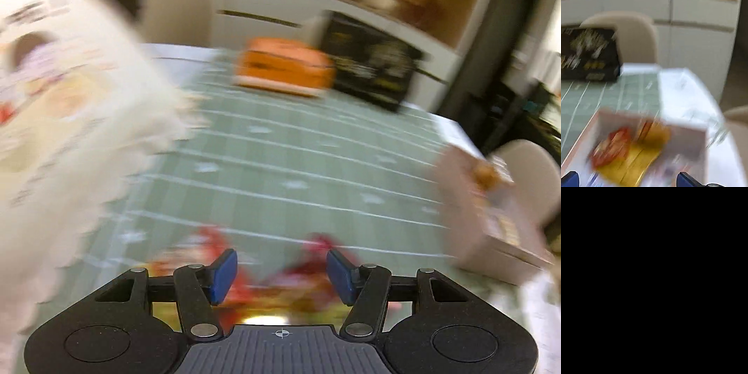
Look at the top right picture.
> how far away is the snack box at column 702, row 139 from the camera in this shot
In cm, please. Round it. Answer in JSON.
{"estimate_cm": 32}
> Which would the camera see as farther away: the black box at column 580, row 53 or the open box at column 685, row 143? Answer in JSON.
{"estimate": "black box"}
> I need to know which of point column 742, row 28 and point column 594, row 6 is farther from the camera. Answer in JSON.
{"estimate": "point column 742, row 28"}
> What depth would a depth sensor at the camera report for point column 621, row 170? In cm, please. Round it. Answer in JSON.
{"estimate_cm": 29}
